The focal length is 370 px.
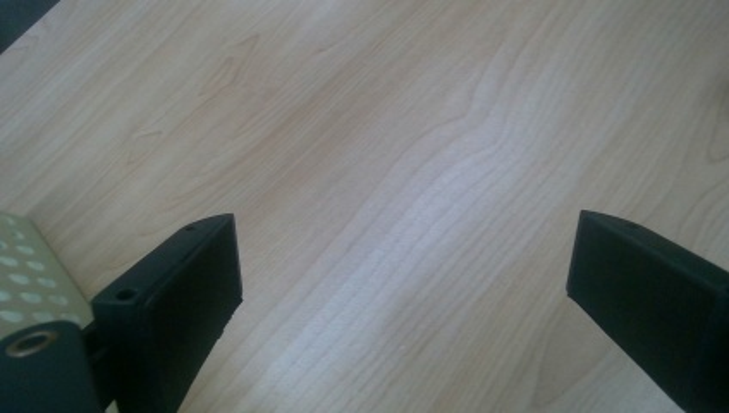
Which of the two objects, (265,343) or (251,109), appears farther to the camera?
(251,109)

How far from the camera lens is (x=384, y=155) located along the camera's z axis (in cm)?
22.7

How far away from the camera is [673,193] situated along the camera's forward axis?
0.627 ft

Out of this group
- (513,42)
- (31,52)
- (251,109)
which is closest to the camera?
(513,42)

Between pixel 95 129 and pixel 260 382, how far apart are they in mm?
223

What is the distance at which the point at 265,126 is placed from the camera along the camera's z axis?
24.9 centimetres

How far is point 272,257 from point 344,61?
0.453ft

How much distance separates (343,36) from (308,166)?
0.320 ft

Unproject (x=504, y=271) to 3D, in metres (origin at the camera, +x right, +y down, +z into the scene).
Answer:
(0.073, 0.034, 0.195)

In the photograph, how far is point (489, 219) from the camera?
0.671 feet

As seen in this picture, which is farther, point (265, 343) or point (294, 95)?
point (294, 95)

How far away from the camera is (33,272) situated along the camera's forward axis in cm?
21.6

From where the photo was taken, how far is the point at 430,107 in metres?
0.23

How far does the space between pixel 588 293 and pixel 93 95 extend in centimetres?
34.6

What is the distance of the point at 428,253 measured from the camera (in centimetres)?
20.5

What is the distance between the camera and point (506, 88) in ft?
0.74

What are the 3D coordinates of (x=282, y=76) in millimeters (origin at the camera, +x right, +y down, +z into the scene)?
(-57, -90, 258)

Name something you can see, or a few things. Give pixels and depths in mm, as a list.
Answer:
- perforated basket wall [23,265]: 213 mm
